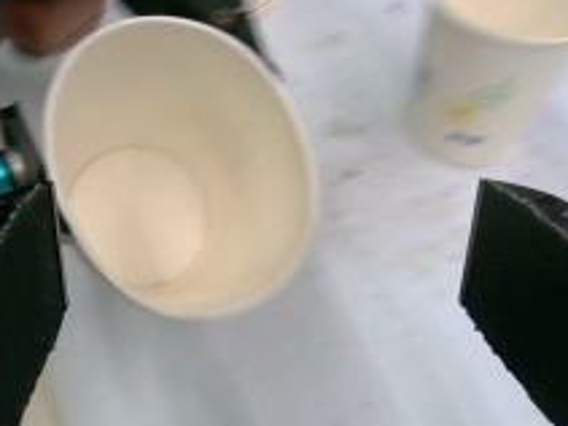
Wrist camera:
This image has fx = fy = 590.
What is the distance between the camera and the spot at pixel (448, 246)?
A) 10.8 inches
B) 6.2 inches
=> A)
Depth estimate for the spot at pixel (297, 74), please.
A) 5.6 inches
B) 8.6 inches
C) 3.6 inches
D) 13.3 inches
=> D)
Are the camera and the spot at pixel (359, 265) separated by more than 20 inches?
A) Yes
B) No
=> B)
